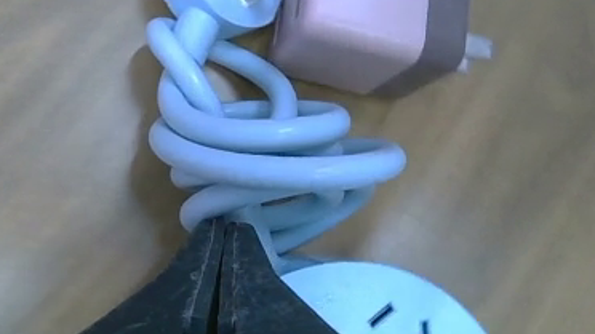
Exercise: find the lateral displacement from the fingertips to the pink plug at (368, 26). A rough figure will do.
Answer:
It's 36 mm to the right.
How far past the fingertips, in the pointing direction, is the pink plug at (368, 26)? A rough figure will do.
Answer:
Roughly 45 mm.
